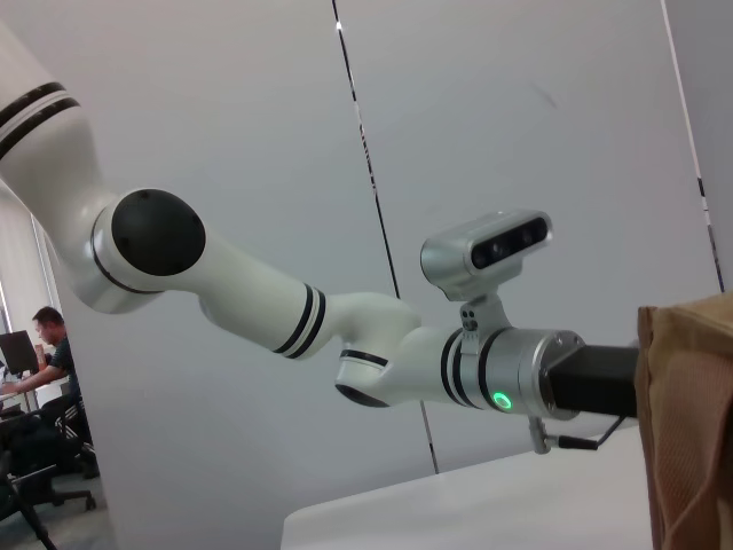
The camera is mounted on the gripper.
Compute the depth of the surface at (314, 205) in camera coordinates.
86.8 cm
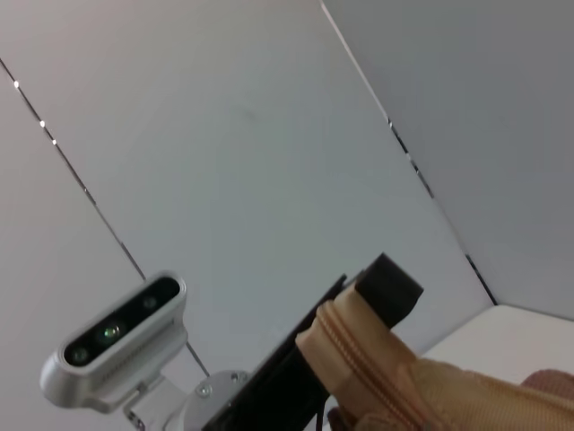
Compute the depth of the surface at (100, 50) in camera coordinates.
71.4 cm
